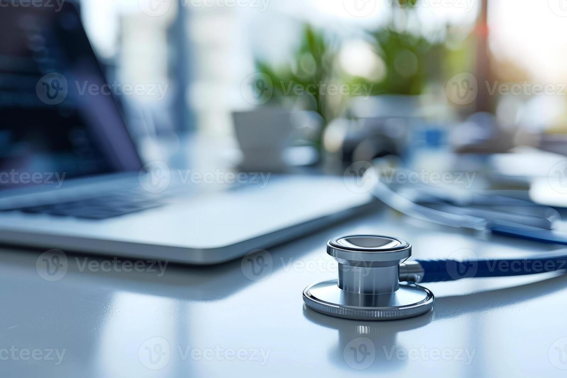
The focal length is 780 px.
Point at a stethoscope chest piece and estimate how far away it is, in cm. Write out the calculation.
Position in the image: (369, 281)
Edge pixels: (307, 286), (432, 294)
Apparent size = sqrt((432 - 307)^2 + (294 - 286)^2) = 125 px
Actual size: about 4.4 cm
Distance = focal length * actual size / apparent size = 780 * 4.4 / 125 = 27.5 cm
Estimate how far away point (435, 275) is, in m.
0.29
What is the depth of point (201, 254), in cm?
29.9
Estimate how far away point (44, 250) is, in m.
0.33
